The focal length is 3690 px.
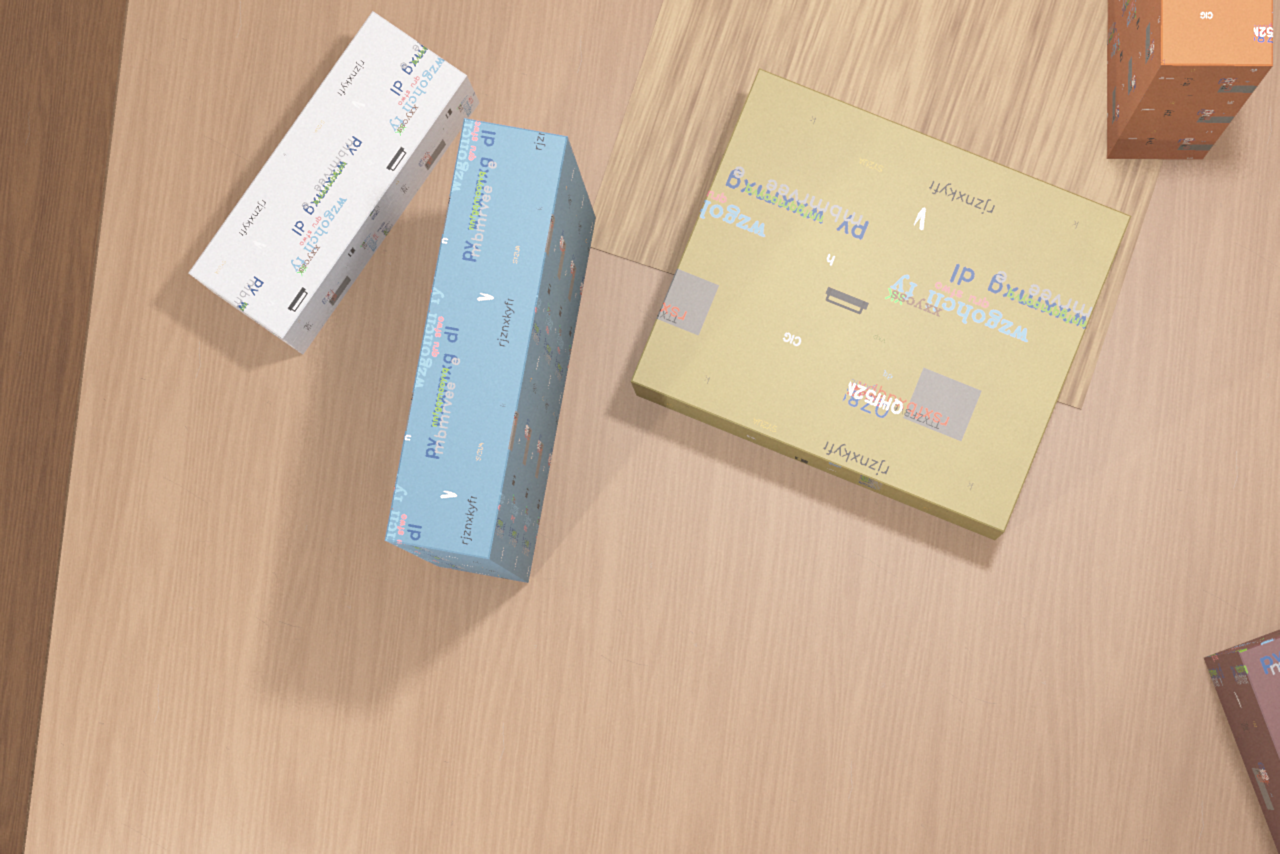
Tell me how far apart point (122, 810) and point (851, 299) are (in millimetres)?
499

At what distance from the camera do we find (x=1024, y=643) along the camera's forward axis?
2056mm

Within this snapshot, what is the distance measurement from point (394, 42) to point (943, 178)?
30.7 cm

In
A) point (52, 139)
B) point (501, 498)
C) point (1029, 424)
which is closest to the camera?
point (501, 498)

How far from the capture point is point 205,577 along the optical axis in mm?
2076

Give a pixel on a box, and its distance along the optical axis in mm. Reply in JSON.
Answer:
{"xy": [879, 304], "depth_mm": 1986}

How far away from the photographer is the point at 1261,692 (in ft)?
6.213

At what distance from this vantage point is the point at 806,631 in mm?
2061

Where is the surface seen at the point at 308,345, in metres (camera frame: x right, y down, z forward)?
(-0.187, -0.046, 2.081)

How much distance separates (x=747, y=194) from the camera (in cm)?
199.4

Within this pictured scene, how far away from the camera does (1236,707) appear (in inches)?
78.26

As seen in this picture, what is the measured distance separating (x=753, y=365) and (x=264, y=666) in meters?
0.330

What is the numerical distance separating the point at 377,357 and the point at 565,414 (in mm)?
111

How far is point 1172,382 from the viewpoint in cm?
206.5

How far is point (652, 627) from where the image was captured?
2.065 metres

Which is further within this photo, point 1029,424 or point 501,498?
point 1029,424

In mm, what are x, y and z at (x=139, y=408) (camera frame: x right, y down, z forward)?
(-283, -10, 2085)

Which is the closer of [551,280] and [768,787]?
[551,280]
